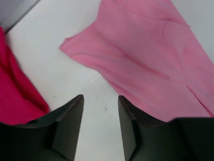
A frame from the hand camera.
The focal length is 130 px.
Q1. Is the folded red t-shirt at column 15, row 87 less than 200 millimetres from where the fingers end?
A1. No.

